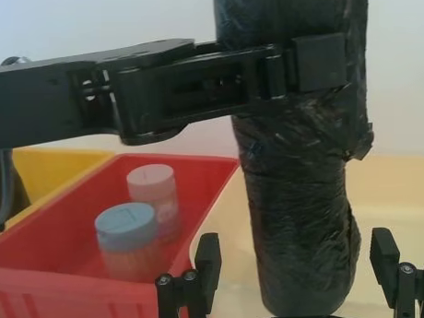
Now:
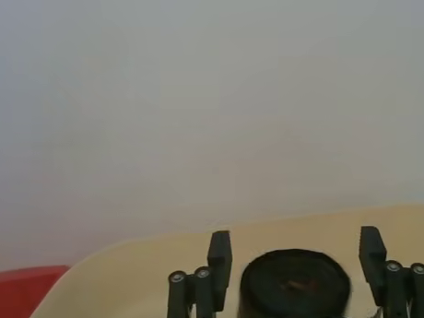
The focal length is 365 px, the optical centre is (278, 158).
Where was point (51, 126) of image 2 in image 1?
hidden
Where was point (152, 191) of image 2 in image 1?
hidden
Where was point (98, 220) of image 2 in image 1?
hidden
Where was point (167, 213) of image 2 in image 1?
hidden
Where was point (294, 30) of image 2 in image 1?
out of view
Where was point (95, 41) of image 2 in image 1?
out of view
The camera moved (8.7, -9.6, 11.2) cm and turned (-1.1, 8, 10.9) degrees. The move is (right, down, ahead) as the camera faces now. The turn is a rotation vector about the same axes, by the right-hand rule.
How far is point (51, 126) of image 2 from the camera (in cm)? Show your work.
Match in image 1: hidden, so can't triangulate
Depth by eye ~ 35.8 cm
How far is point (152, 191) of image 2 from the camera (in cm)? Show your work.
Match in image 1: hidden, so can't triangulate
Depth by eye ~ 39.4 cm
